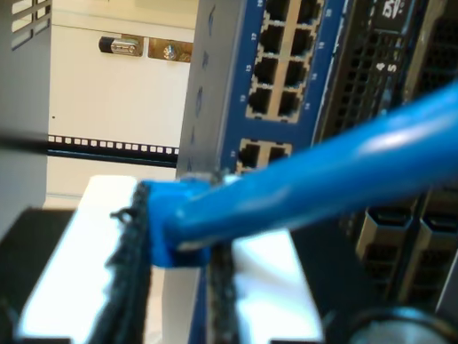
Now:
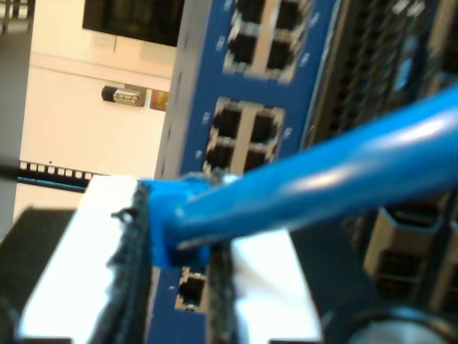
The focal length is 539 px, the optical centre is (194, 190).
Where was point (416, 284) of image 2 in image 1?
[394, 266]
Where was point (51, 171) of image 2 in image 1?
[67, 141]
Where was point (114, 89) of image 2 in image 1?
[111, 39]
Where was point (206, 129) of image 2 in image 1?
[233, 161]
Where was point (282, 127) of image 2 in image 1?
[291, 153]
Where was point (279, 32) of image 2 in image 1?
[285, 86]
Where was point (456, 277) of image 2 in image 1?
[424, 258]
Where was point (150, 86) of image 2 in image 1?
[147, 35]
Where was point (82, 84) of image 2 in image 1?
[79, 37]
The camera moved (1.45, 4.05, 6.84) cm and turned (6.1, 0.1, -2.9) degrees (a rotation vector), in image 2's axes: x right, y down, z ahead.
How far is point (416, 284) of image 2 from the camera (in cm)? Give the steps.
Match in image 1: (394, 266)
Lens distortion: small
Without the rotation = (394, 266) rotated by (-6.1, -0.1, 2.9) degrees = (392, 336)
Shift in y = 336 - 284 = 52 px
Pixels from centre = 336 - 190 = 146 px
Depth = (focal length × move down - pixels from centre × move ahead) / shift = (539 × 4.05 - 146 × 6.84) / 52 = (2182.95 - 998.64) / 52 = 1184.31 / 52 = 22.8 cm
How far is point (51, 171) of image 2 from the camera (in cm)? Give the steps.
Match in image 1: (67, 141)
Lens distortion: small
Without the rotation = (67, 141) rotated by (-6.1, -0.1, 2.9) degrees = (68, 192)
Shift in y = 192 - 171 = 21 px
Pixels from centre = 192 - 190 = 2 px
Depth = (focal length × move down - pixels from centre × move ahead) / shift = (539 × 4.05 - 2 × 6.84) / 21 = (2182.95 - 13.68) / 21 = 2169.27 / 21 = 103.3 cm
